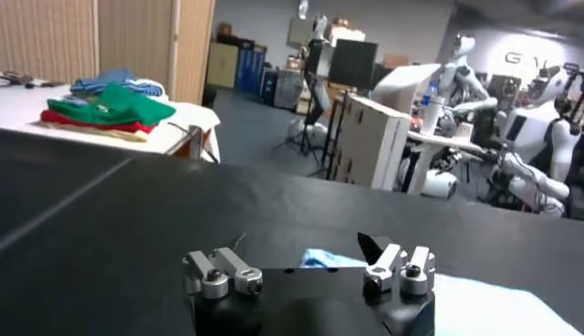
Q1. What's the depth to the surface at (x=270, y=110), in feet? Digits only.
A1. 18.8

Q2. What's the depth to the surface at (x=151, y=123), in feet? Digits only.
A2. 2.5

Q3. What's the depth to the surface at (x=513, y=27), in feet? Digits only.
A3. 18.2

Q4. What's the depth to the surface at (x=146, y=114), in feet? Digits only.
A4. 2.6

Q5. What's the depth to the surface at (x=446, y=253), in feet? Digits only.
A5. 1.6

